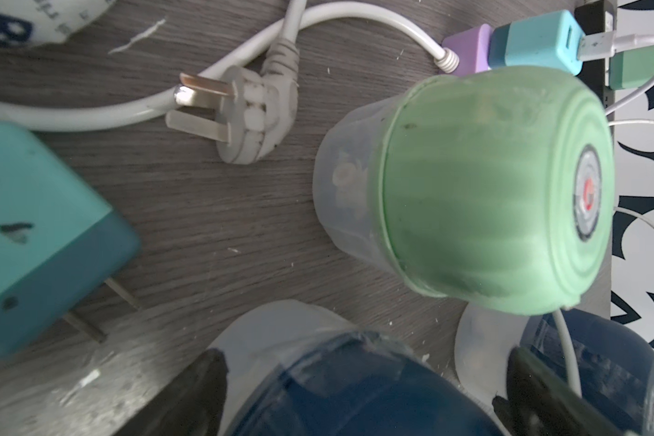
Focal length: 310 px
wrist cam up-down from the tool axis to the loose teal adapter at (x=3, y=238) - 45mm up
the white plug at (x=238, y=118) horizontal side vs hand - Left
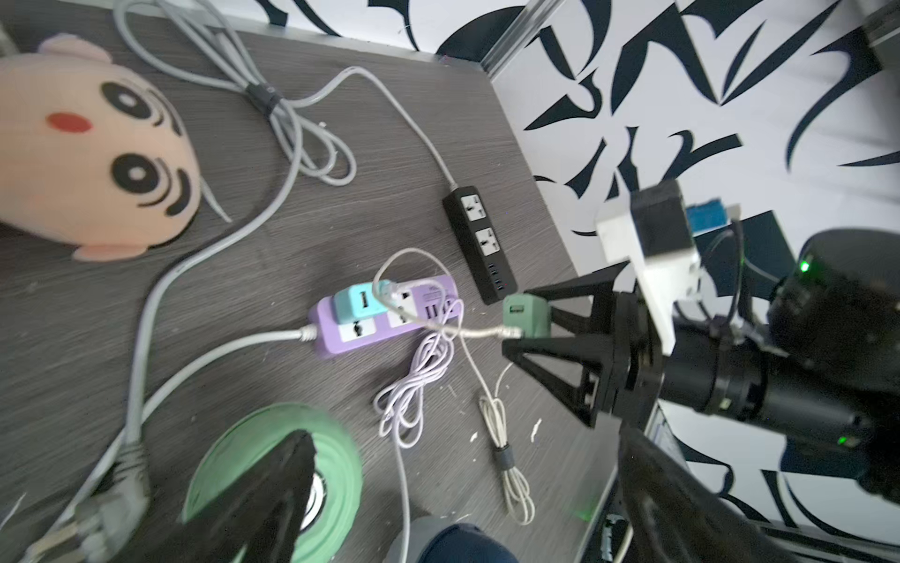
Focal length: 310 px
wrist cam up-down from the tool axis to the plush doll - 67mm up
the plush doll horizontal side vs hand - Left
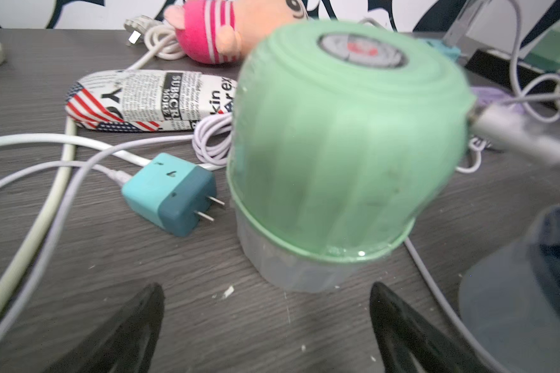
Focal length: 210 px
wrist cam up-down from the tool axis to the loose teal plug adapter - 24mm up
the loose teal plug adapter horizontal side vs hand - Left
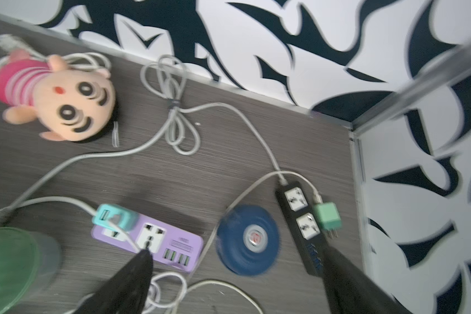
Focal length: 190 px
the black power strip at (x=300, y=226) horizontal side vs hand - Right
